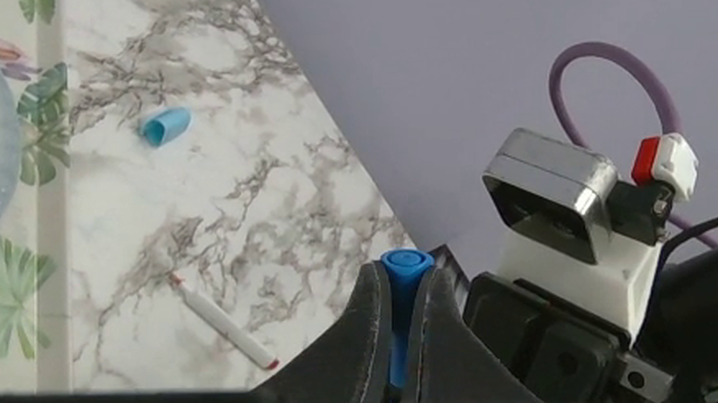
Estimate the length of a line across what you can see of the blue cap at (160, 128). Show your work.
True size: about 3.9 cm
Opposite edges: (144, 137), (188, 115)
Apparent size = sqrt((188 - 144)^2 + (137 - 115)^2) = 49 px
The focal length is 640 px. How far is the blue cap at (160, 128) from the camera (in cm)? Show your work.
Depth = focal length * true size / apparent size = 640 * 3.9 / 49 = 50.9 cm
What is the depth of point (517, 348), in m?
0.222
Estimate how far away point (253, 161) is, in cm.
61.4
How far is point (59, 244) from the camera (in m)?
0.388
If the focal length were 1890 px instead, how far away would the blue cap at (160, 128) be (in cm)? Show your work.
Depth = focal length * true size / apparent size = 1890 * 3.9 / 49 = 150.4 cm
